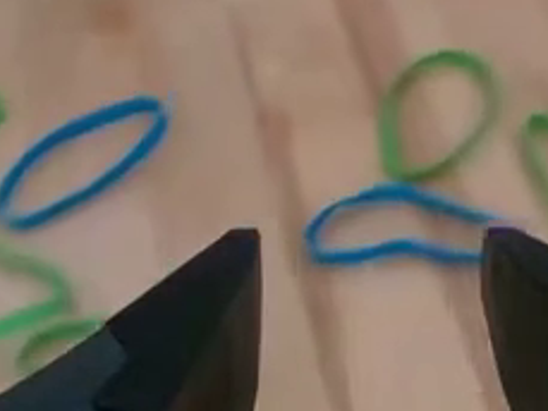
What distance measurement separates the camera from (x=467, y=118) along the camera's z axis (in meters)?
0.310

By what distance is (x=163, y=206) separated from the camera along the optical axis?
294 millimetres

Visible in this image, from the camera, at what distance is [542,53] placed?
1.077 feet

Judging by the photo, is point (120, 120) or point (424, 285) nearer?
point (424, 285)

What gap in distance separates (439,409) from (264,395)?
0.179 ft

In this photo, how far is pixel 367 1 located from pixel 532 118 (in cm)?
9.7

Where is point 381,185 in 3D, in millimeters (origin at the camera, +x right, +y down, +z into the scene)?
(41, -8, 293)

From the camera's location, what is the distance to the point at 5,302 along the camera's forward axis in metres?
0.275

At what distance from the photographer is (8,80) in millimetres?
337

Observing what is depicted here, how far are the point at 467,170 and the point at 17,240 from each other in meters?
0.170

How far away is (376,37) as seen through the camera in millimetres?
339

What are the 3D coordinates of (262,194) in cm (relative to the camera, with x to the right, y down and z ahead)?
(-0.4, -0.5, 29.4)

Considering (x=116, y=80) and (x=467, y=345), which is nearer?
(x=467, y=345)

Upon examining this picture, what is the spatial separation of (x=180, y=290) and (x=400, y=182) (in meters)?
0.218

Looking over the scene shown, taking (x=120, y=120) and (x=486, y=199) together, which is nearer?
(x=486, y=199)

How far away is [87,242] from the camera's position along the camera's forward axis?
0.287 metres

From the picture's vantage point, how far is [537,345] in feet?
0.289

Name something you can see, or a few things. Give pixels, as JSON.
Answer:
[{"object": "blue band", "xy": [393, 221]}]
